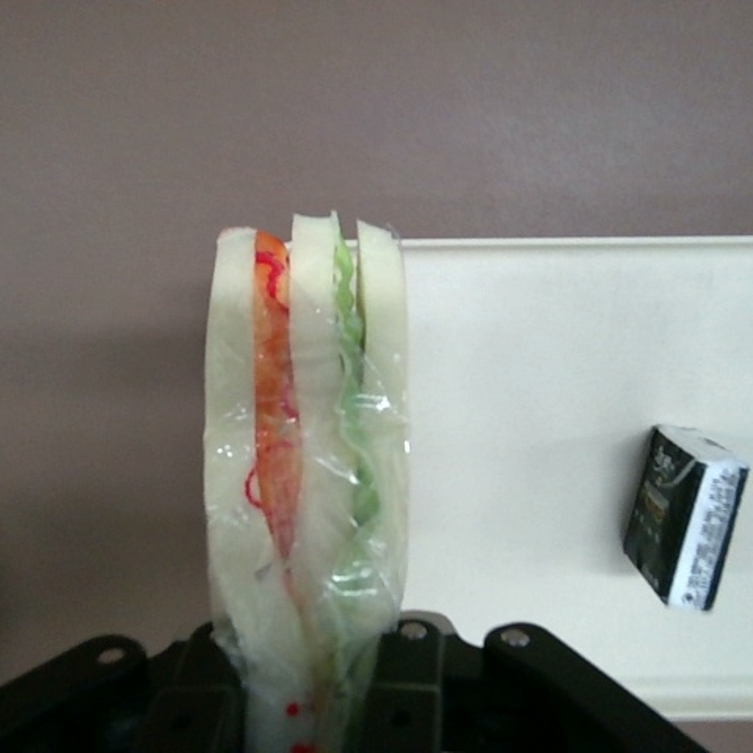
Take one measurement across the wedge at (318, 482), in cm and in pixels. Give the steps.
Physical size ≈ 3.7 cm
Edges: (204, 485), (408, 480)
Size in pixels = √((408 − 204)² + (485 − 480)²) = 204 px
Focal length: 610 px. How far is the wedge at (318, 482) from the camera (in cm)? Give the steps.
Distance from the camera = focal length × physical size ÷ size in pixels = 610 × 3.7 ÷ 204 = 11.1 cm
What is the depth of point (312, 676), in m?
0.096
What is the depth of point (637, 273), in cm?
30.4
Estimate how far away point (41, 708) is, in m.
0.094
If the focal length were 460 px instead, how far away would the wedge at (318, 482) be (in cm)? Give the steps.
Distance from the camera = focal length × physical size ÷ size in pixels = 460 × 3.7 ÷ 204 = 8.3 cm
